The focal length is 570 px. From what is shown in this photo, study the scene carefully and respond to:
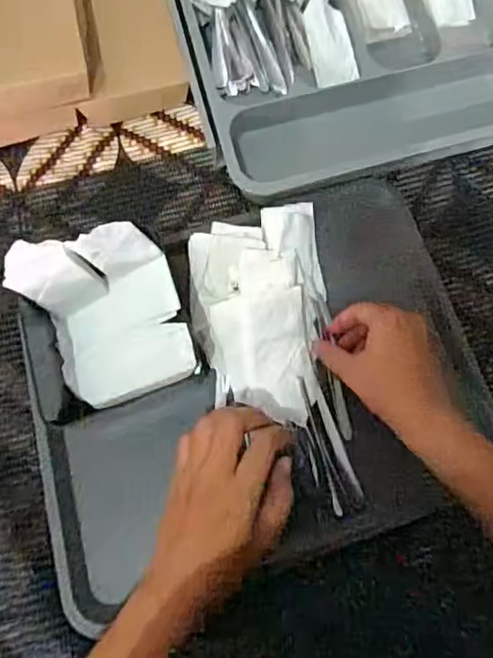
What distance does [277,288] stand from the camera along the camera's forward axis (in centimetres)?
46.1

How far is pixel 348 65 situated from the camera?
53.5 centimetres

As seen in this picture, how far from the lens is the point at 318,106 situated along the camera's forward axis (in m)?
0.547

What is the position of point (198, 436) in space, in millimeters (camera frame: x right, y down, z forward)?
(-30, 66, 412)

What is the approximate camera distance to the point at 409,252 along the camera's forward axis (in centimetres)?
52.0

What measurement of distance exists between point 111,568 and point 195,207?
0.987ft

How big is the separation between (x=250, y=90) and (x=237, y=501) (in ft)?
1.242

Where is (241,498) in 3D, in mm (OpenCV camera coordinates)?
(-1, 101, 402)

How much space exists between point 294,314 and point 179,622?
0.700ft

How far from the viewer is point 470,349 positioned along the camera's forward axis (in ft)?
1.653

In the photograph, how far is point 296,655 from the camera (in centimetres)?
42.9

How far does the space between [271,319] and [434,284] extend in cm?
16.0

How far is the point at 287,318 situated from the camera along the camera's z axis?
47.0 cm

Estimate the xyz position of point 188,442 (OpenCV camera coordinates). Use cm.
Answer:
(-3.7, 7.0, 41.5)

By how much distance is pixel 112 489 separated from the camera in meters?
0.500

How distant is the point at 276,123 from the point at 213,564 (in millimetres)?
376

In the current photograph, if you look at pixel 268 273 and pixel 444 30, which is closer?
pixel 268 273

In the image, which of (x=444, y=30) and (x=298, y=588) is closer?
(x=298, y=588)

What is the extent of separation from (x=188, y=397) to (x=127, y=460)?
67 millimetres

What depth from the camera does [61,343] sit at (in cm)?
51.6

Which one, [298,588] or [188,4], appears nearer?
[298,588]
